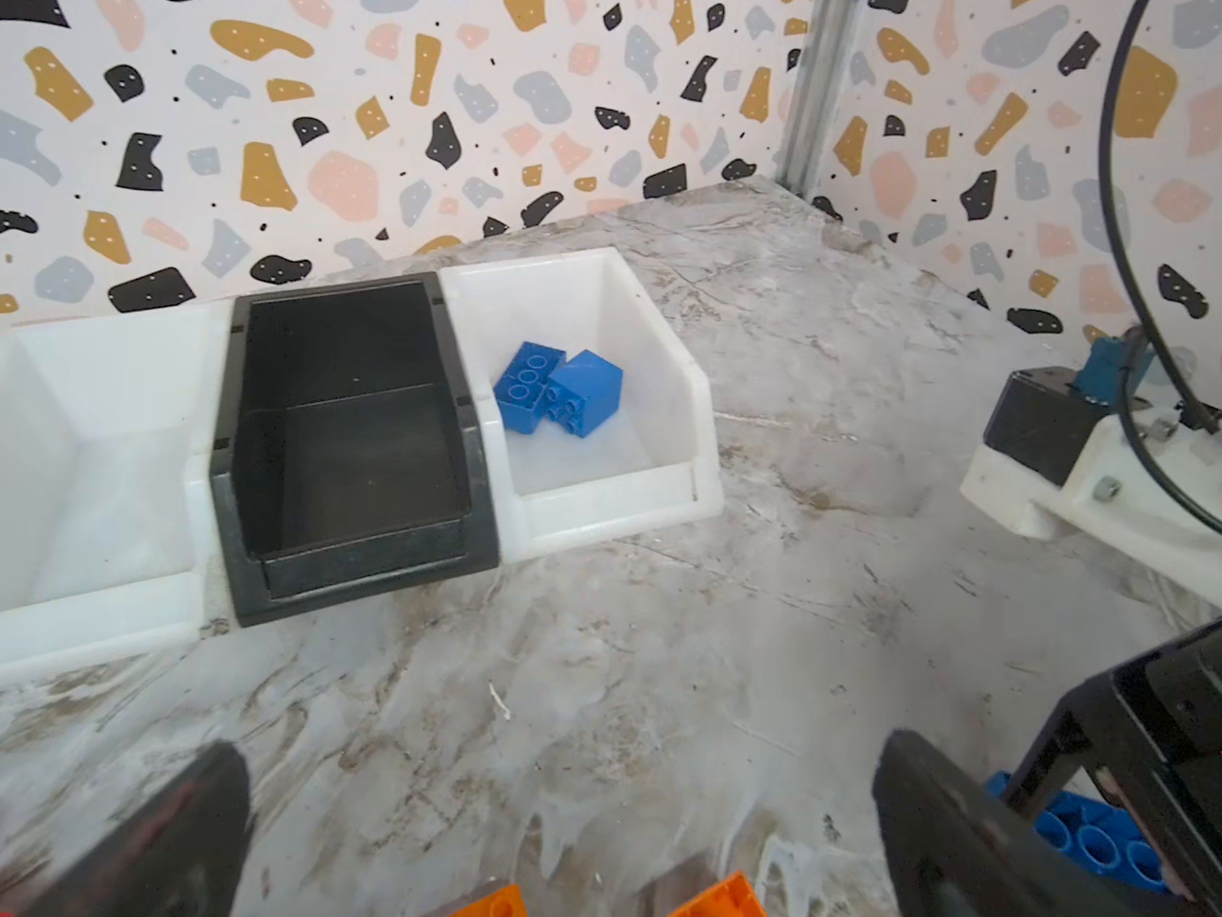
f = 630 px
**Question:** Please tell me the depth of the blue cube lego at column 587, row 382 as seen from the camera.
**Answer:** About 392 mm from the camera.

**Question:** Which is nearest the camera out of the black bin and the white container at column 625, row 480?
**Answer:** The nearer one is the white container.

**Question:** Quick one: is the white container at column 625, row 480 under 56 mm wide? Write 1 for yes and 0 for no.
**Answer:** 0

